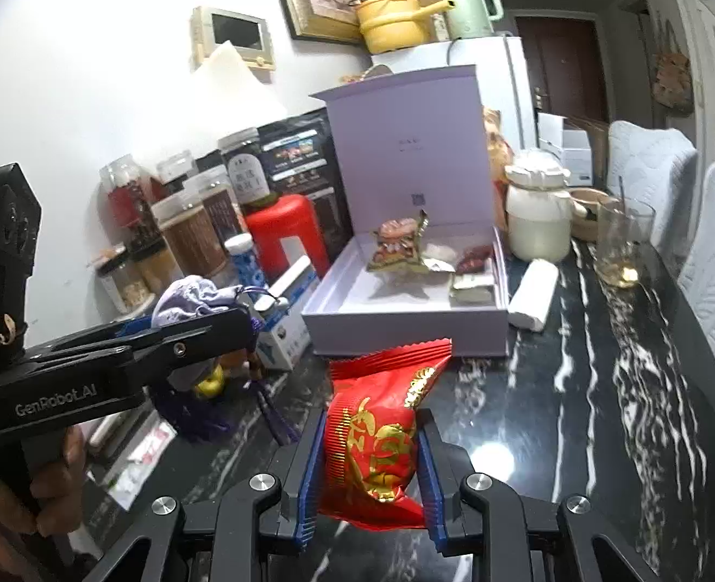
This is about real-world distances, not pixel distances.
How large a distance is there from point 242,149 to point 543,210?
1.322 feet

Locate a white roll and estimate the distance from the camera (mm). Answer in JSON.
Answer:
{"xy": [533, 295], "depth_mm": 357}

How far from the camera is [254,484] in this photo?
0.229ft

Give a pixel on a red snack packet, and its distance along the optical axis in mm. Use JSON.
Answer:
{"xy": [378, 430], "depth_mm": 96}

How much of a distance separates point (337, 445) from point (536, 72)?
4075mm

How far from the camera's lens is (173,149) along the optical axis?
0.47m

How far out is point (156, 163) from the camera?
43.9 cm

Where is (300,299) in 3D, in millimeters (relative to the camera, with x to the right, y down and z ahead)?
(-69, 10, 402)

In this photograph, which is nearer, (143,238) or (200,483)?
(200,483)

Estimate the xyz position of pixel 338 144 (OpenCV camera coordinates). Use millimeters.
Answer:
(-30, -225, 480)

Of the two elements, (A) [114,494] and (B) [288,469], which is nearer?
(B) [288,469]

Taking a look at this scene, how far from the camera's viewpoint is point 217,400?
1.194 feet

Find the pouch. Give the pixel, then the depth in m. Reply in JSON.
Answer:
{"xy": [187, 300], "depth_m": 0.145}

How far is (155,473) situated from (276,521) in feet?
1.09

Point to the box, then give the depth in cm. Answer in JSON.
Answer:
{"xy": [404, 328], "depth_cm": 33.7}

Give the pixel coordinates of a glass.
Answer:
(619, 246)

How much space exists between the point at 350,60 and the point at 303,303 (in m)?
1.04

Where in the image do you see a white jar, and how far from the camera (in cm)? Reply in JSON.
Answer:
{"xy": [538, 218], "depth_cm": 39.8}

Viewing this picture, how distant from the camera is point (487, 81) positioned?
87.4 centimetres

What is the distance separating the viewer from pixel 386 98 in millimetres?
423

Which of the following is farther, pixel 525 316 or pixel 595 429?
pixel 525 316

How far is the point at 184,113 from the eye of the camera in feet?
1.57

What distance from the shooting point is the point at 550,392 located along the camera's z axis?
0.26m
